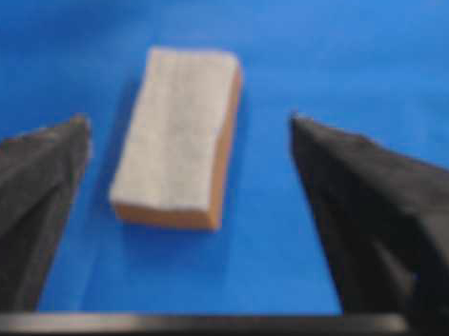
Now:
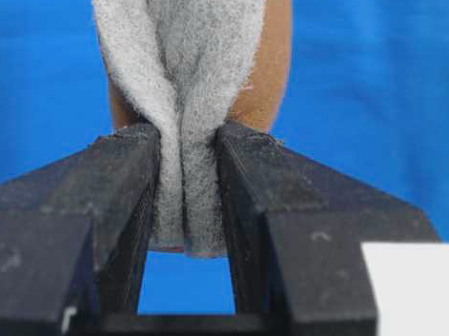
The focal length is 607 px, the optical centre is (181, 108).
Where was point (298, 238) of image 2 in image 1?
on the gripper
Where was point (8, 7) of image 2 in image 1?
[240, 36]
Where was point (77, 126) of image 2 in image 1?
hidden
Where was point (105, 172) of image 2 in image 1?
on the gripper
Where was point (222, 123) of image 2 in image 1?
moved
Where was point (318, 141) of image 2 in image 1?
out of view
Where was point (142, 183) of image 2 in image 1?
on the gripper
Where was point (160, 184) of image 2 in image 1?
moved
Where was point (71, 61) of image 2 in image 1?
[293, 83]
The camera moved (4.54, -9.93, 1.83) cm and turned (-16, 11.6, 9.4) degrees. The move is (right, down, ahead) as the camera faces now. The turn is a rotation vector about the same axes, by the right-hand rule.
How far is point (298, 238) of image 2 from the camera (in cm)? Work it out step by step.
Same point in image 1: it moves with the camera, so can't triangulate
Depth ~ 7.9 cm
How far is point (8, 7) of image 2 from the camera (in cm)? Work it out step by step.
Same point in image 1: (240, 36)
Lens distortion: small
Without the rotation = (240, 36) rotated by (16, -11.6, -9.4) degrees = (88, -146)
Shift in y = -146 - 7 = -153 px
Pixels from centre = -146 - 108 = -254 px
Depth = (focal length * move down - pixels from centre * move ahead) / shift = (607 * (-9.93) - (-254) * 1.83) / (-153) = (-6027.51 - (-464.82)) / (-153) = -5562.69 / (-153) = 36.4 cm
